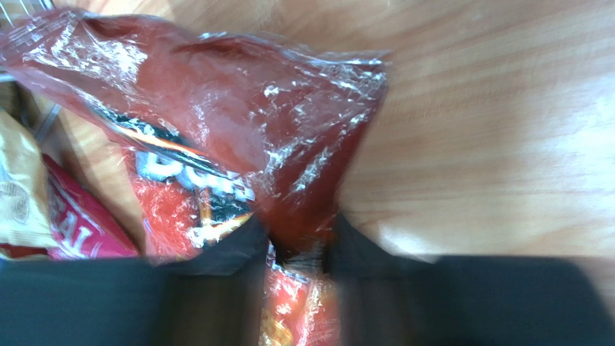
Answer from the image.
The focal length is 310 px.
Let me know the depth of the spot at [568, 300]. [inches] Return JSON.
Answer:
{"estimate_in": 1.2}
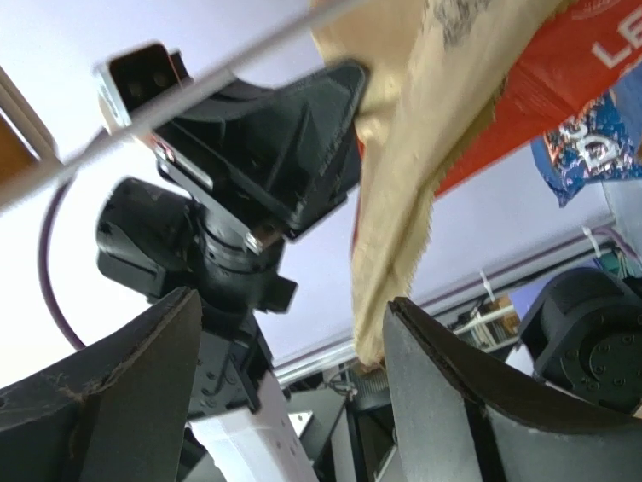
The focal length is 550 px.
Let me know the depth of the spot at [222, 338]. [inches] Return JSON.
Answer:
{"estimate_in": 14.2}
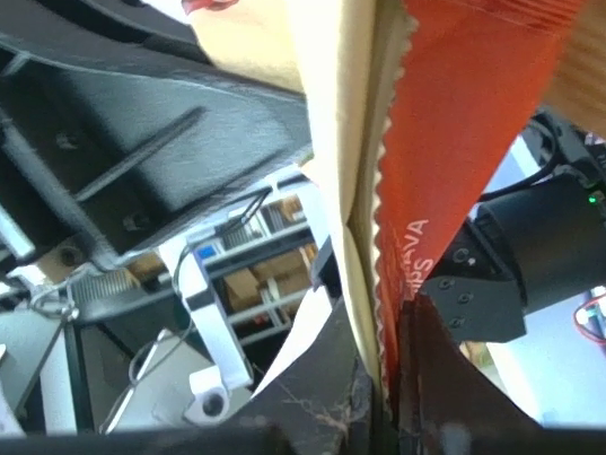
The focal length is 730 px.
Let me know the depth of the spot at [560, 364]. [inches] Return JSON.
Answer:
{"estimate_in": 22.3}
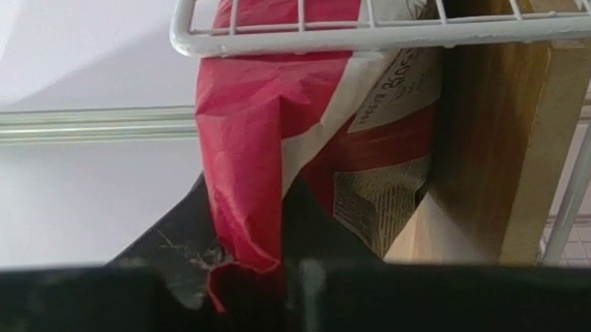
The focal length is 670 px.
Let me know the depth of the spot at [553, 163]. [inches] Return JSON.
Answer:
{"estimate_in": 5.5}
